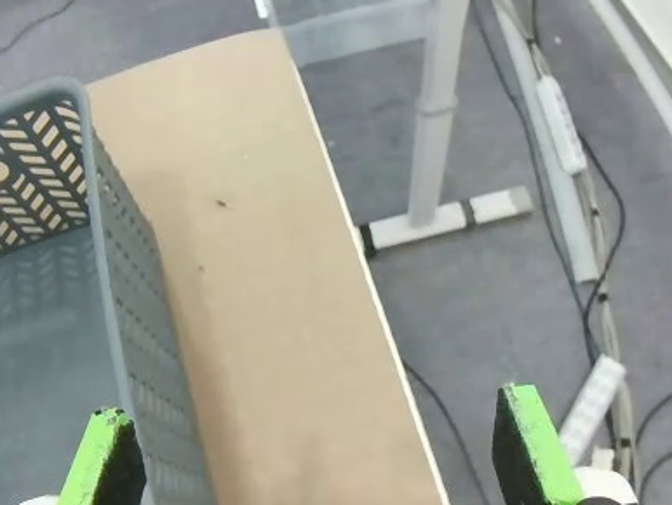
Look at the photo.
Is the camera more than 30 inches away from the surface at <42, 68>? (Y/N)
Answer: Y.
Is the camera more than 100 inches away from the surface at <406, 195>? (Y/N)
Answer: N.
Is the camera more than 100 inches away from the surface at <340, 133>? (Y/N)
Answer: N.
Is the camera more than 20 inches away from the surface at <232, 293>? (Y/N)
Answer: N.
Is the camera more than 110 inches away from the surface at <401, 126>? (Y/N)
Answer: N.
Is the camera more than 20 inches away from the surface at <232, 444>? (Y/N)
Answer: N.
